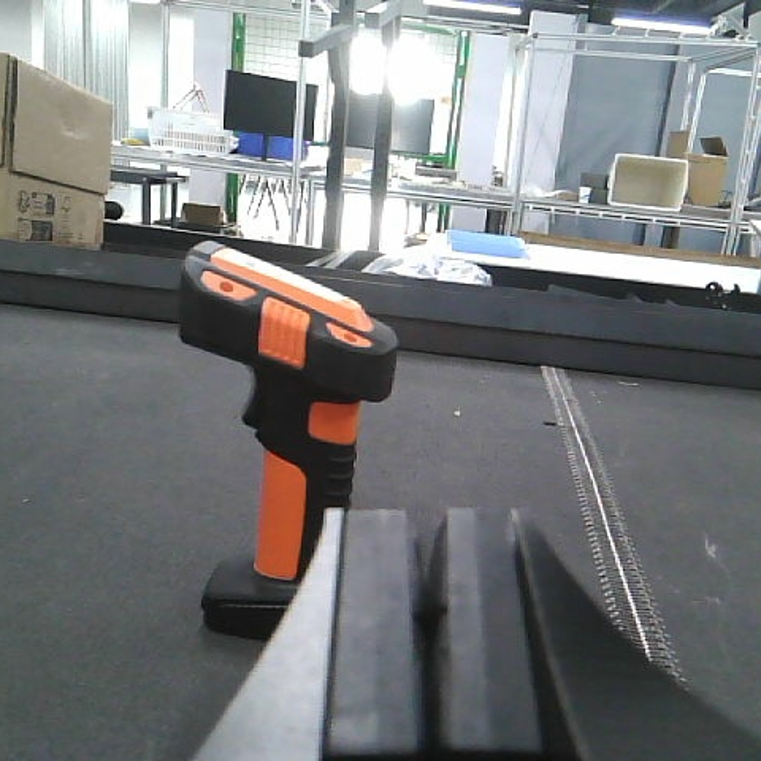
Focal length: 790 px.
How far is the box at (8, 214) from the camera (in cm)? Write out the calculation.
Physical size ≈ 8.0 cm
Endpoints: (6, 239), (13, 173)
Apparent size = √((13 - 6)² + (239 - 173)²) = 66 px
Depth = focal length × physical size / apparent size = 790 × 8.0 / 66 = 95.8 cm
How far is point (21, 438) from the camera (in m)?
0.58
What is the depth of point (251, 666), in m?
0.36
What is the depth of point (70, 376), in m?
0.72
